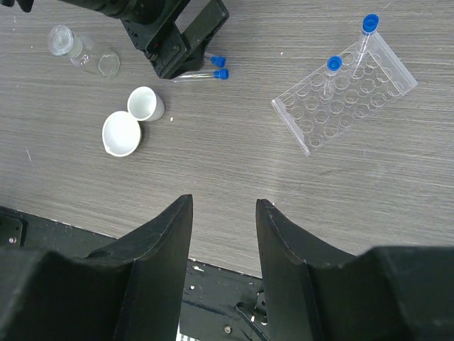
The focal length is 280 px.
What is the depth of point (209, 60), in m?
0.380
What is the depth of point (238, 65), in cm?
36.9
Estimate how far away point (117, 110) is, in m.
0.423
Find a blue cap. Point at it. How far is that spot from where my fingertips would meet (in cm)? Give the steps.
Where the fingertips would meet: at (222, 203), depth ≈ 14.9 cm
Blue cap: at (371, 20), depth ≈ 24.6 cm
Forward = object depth − fingertip depth = 24.6 − 14.9 = 9.7 cm
Right of the fingertips ≈ 13.1 cm
Down from the fingertips ≈ -15.2 cm
Straight-line distance = √(forward² + right² + down²) = √(9.7² + 13.1² + (-15.2)²) = 22.3 cm
